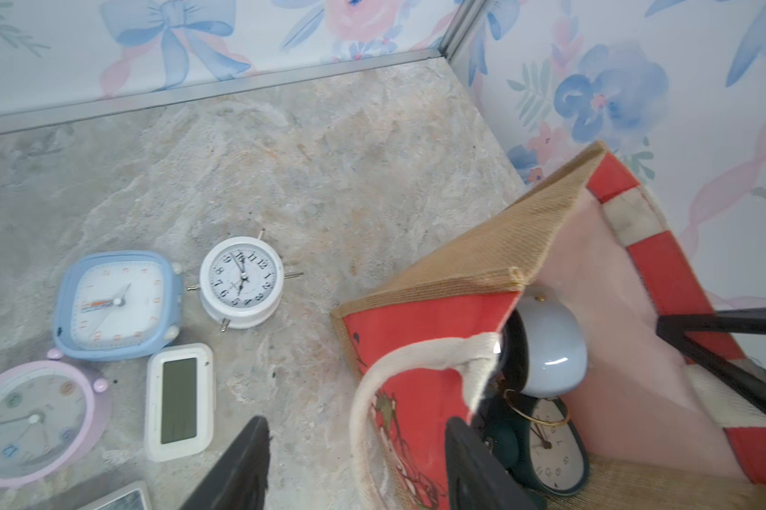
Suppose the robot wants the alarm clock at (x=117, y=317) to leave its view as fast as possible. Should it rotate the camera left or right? right
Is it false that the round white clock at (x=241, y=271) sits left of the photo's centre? no
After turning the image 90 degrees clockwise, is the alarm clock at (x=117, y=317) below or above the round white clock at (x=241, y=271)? above
